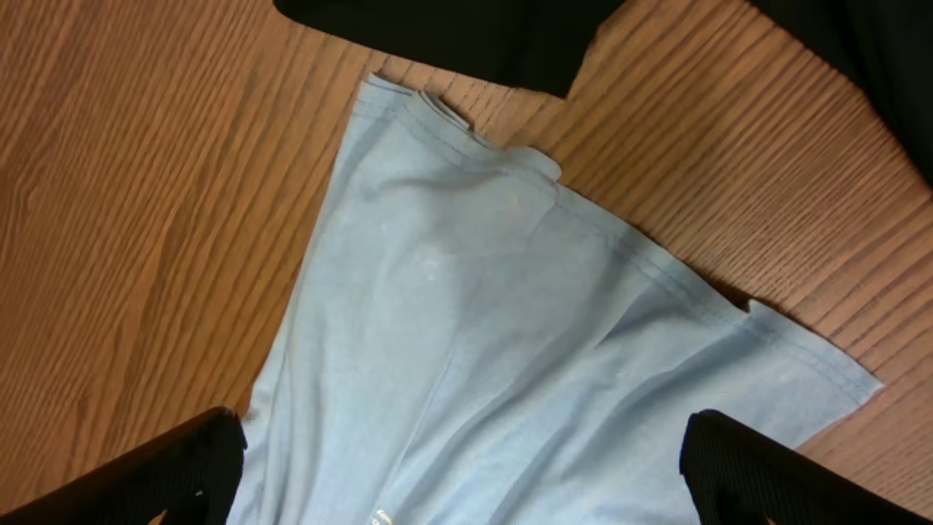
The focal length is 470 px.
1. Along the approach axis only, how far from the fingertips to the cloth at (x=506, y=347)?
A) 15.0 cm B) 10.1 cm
A
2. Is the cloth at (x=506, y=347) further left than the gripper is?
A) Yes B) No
B
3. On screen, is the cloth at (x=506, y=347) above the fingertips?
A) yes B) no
A
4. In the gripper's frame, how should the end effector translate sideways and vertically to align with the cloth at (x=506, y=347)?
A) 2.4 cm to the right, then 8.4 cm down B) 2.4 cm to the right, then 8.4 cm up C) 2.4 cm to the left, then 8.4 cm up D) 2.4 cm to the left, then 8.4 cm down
A
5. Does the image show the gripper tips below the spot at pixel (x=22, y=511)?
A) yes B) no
B
